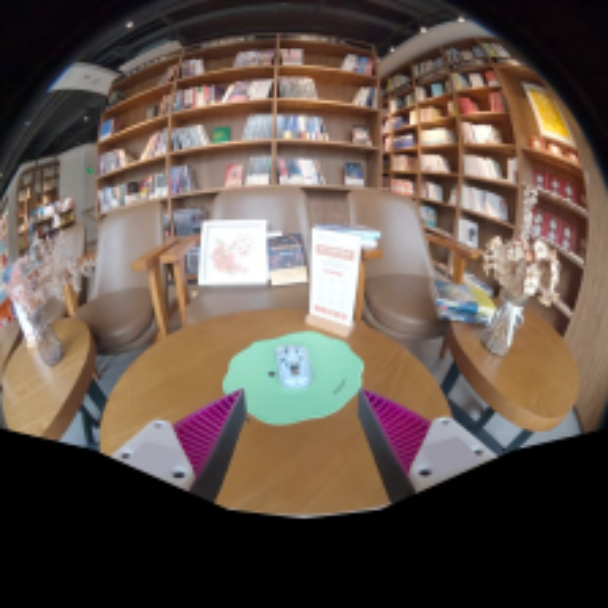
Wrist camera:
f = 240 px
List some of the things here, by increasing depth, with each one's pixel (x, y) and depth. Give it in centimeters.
1. round wooden side table: [321, 465]; 25.4 cm
2. green mat: [337, 370]; 41.6 cm
3. white menu sign: [335, 256]; 46.0 cm
4. brown leather chair: [120, 313]; 73.5 cm
5. brown leather chair: [400, 305]; 84.3 cm
6. white framed picture: [232, 251]; 96.5 cm
7. dark book: [286, 253]; 99.4 cm
8. brown leather chair: [283, 207]; 103.6 cm
9. dark book: [354, 172]; 183.7 cm

